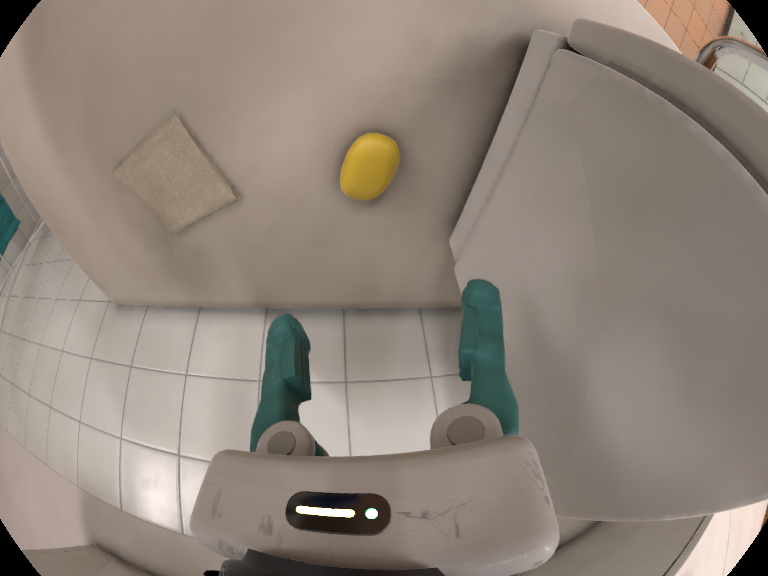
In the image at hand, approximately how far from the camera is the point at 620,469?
8.2cm

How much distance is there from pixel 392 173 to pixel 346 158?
0.047m

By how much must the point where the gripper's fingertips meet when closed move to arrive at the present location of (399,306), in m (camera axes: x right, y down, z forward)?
(0.031, 0.023, 0.395)

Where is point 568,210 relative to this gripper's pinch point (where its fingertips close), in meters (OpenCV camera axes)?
(0.120, -0.063, 0.018)

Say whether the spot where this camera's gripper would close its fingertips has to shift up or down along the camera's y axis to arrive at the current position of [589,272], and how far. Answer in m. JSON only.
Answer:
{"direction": "up", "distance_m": 0.022}

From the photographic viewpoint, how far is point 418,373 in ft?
1.503

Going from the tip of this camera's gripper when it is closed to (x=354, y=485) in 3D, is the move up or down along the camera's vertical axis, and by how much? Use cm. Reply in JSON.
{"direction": "down", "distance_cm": 2.2}

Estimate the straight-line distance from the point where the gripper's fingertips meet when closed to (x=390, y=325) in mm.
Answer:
387

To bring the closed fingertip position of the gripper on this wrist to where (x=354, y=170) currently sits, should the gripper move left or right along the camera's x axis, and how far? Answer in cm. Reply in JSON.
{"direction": "left", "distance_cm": 2.7}

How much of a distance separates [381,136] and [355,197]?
7.1 cm

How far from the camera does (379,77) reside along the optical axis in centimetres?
18.4

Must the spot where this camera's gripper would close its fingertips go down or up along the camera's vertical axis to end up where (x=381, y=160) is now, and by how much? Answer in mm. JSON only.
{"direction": "up", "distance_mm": 132}

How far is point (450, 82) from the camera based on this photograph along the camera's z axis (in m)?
0.189

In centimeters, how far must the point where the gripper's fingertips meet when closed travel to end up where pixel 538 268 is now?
12.9

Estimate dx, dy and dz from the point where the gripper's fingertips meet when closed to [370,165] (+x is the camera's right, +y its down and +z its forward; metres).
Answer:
(-0.011, -0.128, 0.114)

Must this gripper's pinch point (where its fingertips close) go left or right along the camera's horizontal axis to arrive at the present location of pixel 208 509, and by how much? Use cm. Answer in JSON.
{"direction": "left", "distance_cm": 3.5}

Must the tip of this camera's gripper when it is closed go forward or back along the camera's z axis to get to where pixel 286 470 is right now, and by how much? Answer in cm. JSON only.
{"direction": "back", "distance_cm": 8.0}

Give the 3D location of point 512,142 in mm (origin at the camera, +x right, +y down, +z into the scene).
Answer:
(113, -128, 196)

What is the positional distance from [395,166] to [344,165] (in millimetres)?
49

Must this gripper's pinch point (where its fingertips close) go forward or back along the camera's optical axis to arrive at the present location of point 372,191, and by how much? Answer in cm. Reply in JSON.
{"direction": "forward", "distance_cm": 14.0}
